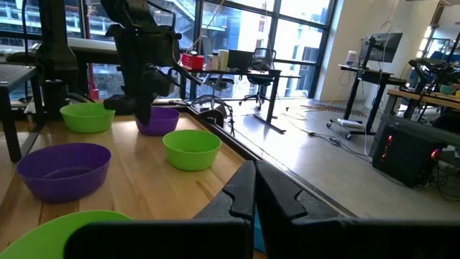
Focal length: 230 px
Input: Based on the image, should the gripper go left or right to approach the green mini bowl @ (x=40, y=244)?
Output: left
Input: Does the purple mini bowl @ (x=61, y=170) have to be shifted right or left in the frame to come in line with the gripper?
Output: right
Input: Is the green mini bowl @ (x=40, y=244) located up or down from the purple mini bowl @ (x=61, y=170), as seen in the picture?
Output: down
Input: hey, quick one: if someone slid the purple mini bowl @ (x=61, y=170) over to the green mini bowl @ (x=40, y=244), would it be getting closer to the camera or farther from it?
Output: closer
